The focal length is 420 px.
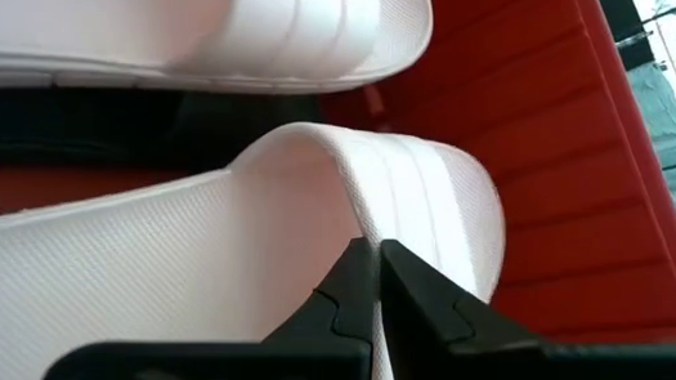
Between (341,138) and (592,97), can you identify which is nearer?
(341,138)

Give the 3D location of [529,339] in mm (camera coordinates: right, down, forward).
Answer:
(27, 21, 58)

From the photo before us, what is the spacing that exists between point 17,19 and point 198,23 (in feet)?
0.16

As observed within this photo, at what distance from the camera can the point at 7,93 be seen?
141 millimetres

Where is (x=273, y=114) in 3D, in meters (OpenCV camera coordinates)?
(-0.034, -0.040, 0.218)

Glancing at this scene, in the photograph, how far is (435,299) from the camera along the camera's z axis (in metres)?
0.07

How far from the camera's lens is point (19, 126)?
0.476 ft

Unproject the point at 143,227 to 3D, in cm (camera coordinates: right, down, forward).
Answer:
(-6.5, 1.2, 13.9)

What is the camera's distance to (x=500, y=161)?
0.852ft

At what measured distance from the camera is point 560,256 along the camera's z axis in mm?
246

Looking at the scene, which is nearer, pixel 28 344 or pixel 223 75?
pixel 28 344

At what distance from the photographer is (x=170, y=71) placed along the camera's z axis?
139 mm

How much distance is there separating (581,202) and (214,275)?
204 mm

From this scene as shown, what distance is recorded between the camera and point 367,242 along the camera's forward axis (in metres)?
0.10

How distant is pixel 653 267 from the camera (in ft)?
0.73

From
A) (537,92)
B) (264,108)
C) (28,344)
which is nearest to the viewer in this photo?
(28,344)

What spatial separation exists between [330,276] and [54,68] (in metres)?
0.11

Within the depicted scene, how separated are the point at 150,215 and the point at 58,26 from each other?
2.51 inches

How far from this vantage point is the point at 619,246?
9.03 inches

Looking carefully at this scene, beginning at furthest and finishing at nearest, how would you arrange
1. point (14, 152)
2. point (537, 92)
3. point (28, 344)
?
point (537, 92)
point (14, 152)
point (28, 344)

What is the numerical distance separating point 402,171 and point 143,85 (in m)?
0.09

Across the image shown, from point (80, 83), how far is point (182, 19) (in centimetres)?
3.9
